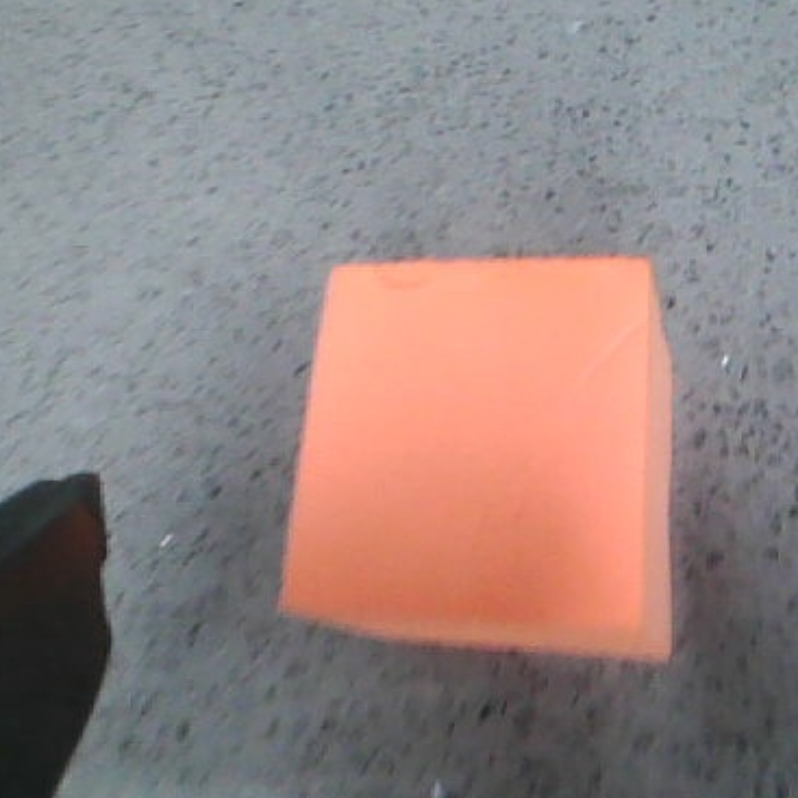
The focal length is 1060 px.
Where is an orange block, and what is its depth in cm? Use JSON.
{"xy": [483, 490], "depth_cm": 17.5}
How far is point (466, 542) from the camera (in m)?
0.172
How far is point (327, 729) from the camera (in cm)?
22.6
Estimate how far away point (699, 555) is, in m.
0.221
